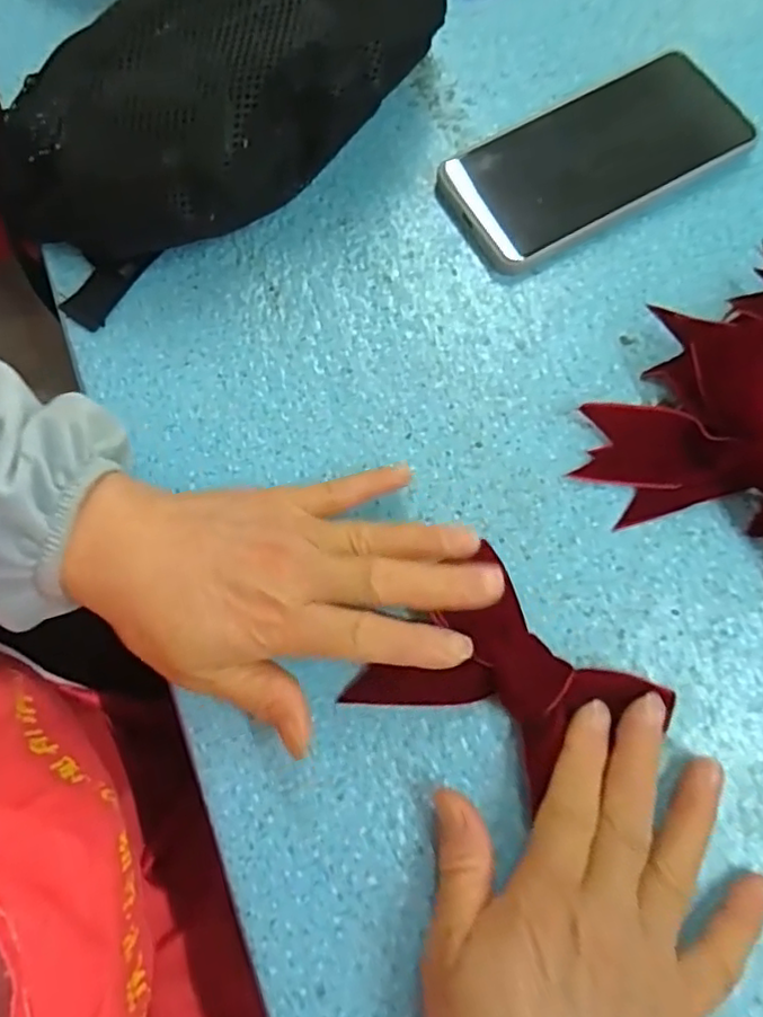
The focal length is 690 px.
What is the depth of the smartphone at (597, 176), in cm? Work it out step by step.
Edges: (460, 227), (719, 88)
Physical span parallel to the image plane ~ 16.2 cm
Apparent span = sqrt((719 - 460)**2 + (227 - 88)**2) = 294 px
Depth = focal length * physical span / apparent span = 690 * 16.2 / 294 = 38.0 cm
